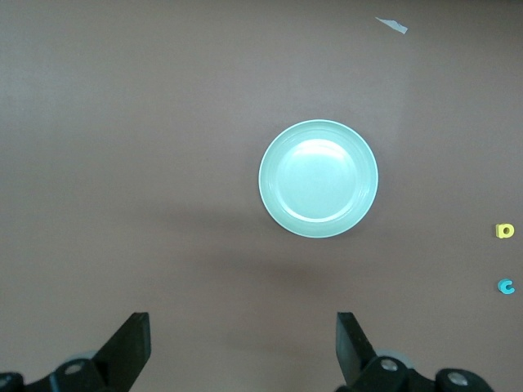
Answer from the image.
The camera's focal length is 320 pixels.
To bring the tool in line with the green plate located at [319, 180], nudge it right.
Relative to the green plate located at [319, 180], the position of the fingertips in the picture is lower.
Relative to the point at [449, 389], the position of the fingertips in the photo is higher.
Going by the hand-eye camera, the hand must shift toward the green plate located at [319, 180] up.
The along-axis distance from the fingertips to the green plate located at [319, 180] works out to 39.1 cm.
